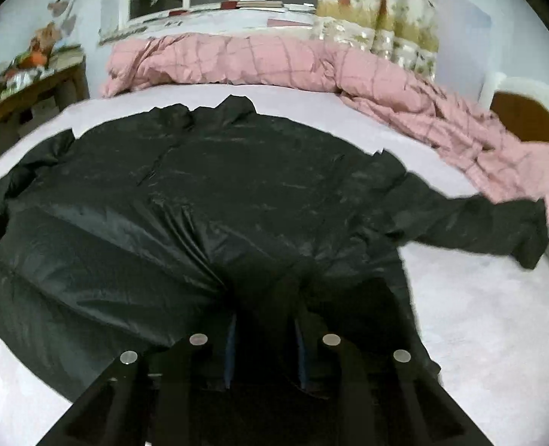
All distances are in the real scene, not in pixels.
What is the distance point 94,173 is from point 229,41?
74.0cm

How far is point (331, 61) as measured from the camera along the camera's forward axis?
662 mm

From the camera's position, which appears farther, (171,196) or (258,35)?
(258,35)

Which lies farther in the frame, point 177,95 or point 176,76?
point 176,76

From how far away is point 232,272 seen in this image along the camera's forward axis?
16.3 cm

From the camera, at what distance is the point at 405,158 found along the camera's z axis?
1.310ft

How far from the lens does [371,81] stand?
578 mm

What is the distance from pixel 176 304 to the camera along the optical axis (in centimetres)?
13.7

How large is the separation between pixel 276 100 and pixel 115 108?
1.586 feet

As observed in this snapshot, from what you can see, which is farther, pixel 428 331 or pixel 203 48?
pixel 203 48

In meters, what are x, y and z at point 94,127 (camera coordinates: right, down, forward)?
(-0.362, -0.202, 0.343)

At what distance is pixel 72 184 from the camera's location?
8.59 inches

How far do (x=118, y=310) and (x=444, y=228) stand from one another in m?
0.299

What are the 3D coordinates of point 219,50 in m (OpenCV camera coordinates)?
(-0.188, -0.619, 0.651)

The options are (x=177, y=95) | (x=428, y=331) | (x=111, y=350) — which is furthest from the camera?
(x=177, y=95)

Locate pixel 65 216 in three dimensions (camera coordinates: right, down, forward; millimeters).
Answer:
(-225, -11, 177)

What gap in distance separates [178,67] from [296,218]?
2.622 feet

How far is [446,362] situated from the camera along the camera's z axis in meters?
0.127

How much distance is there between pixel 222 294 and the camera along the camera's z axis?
15.1 cm

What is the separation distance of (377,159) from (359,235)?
144 mm

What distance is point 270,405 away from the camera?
0.092 metres

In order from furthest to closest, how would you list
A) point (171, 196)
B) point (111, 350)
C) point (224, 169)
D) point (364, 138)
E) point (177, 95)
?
point (177, 95), point (364, 138), point (224, 169), point (171, 196), point (111, 350)

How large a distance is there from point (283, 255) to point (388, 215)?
0.353ft
